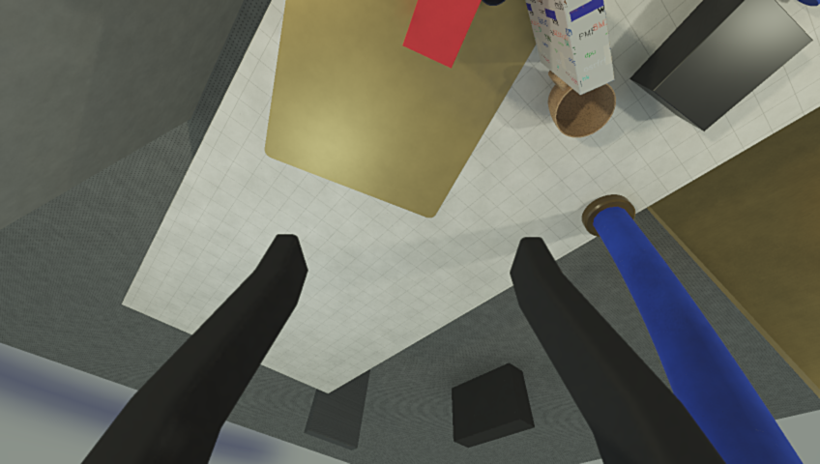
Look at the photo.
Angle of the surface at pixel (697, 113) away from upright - 90°
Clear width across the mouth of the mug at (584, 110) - 0.077 metres
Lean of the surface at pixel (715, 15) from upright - 0°
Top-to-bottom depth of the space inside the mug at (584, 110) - 0.057 metres
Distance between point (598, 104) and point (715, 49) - 0.134 metres
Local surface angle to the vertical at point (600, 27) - 90°
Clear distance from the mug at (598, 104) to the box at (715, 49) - 0.044 metres
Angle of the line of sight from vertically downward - 38°
